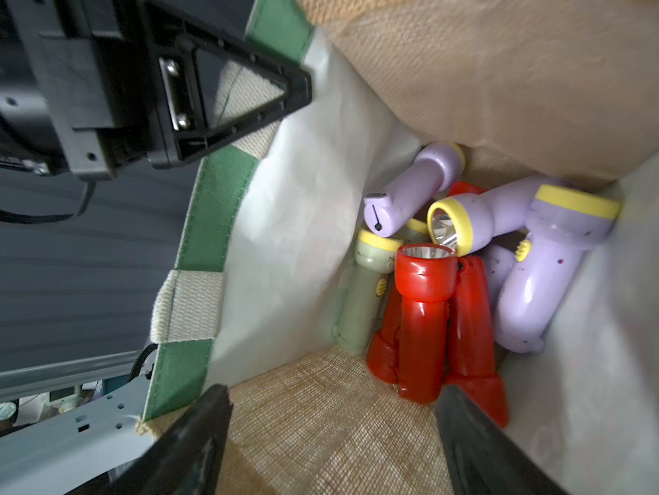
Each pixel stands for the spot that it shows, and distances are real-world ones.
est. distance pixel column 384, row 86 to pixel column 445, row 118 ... 5.4 cm.
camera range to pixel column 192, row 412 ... 7.8 cm.
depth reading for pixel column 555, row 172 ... 20.4 cm.
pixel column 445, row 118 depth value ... 20.1 cm.
